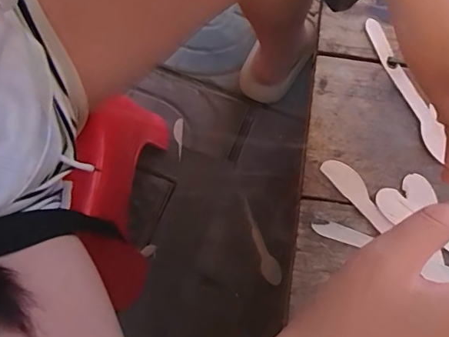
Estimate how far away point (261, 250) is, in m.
0.766
